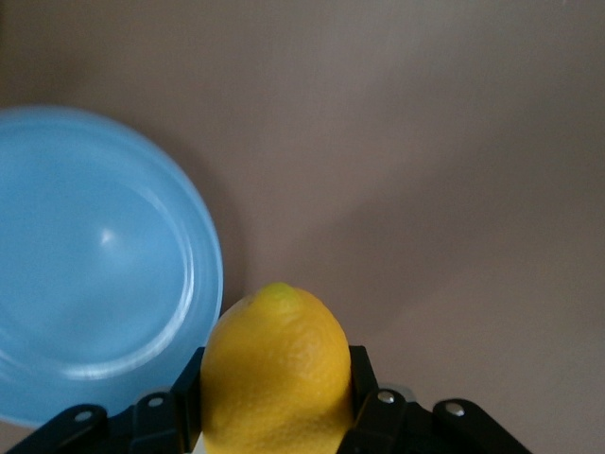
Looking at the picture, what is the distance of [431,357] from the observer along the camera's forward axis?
272mm

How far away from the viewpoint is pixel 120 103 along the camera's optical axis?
23.0 cm

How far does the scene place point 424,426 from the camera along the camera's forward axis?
10.6 centimetres

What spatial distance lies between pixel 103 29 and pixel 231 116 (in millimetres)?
92

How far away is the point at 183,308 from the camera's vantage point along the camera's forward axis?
234 millimetres

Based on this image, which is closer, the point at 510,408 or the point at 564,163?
the point at 564,163

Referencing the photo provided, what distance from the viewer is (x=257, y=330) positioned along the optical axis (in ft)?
0.395

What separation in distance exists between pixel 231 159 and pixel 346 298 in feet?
0.408

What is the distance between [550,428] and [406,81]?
0.290 m

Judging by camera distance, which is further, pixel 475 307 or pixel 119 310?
pixel 475 307

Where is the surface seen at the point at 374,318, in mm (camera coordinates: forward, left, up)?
(264, -50, -65)

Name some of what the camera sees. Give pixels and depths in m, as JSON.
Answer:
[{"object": "firm lemon", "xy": [274, 374], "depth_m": 0.113}]

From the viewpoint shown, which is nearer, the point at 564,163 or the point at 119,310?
the point at 119,310

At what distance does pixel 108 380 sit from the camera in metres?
0.234

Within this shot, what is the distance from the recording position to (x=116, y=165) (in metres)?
0.223

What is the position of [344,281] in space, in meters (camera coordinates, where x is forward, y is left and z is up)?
(0.258, -0.028, -0.037)

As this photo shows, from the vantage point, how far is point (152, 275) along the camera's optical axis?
0.235 m

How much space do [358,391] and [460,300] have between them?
0.174m
